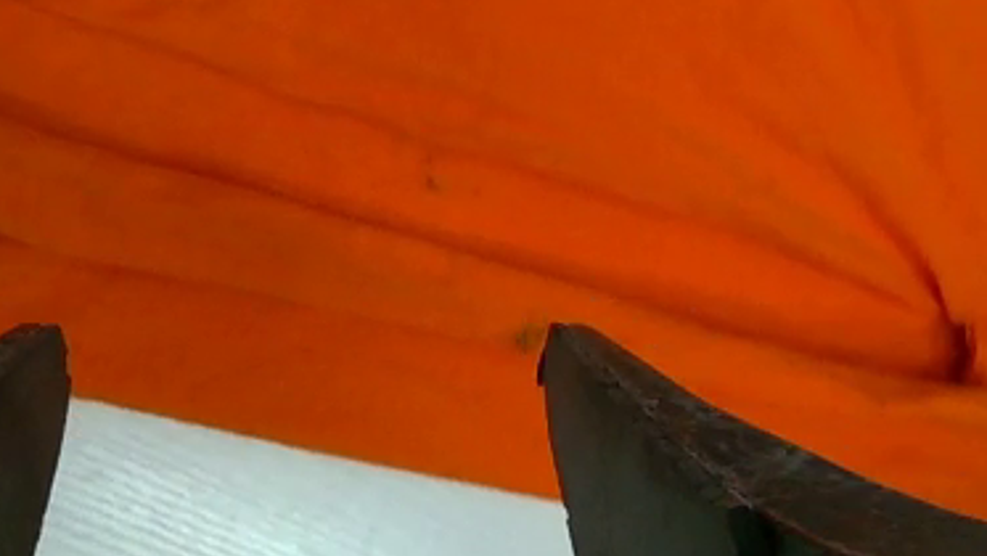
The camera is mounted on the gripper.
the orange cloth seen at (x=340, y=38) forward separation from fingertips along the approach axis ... 13 centimetres
